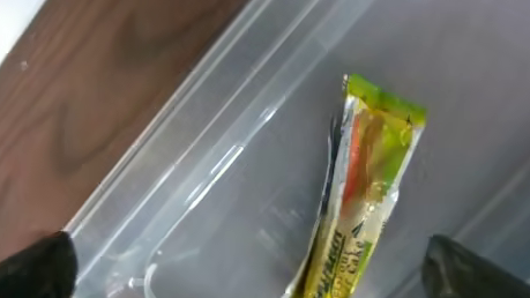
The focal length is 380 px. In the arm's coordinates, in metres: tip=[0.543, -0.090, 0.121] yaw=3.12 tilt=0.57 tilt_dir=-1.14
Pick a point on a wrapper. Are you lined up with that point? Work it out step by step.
Wrapper: pixel (380, 121)
Going straight down, the gripper lands at: (303, 208)
Offset right in the image: about 0.041 m
Offset up in the image: about 0.046 m
Image right, in the arm's axes = (cos(yaw), sin(yaw)) = (cos(3.12), sin(3.12)) = (-1.000, 0.022)
Image up, in the arm's axes = (-sin(yaw), cos(yaw)) = (-0.022, -1.000)
Move = offset right * image right + offset up * image up = 0.041 * (-1.000, 0.022) + 0.046 * (-0.022, -1.000) = (-0.042, -0.045) m
Goal = tip + move = (0.543, -0.090) + (-0.042, -0.045) = (0.501, -0.135) m
Distance to move = sqrt((-0.042)^2 + (-0.045)^2) = 0.062 m
Lined up (within 0.02 m)? 0.062 >= 0.02, so no
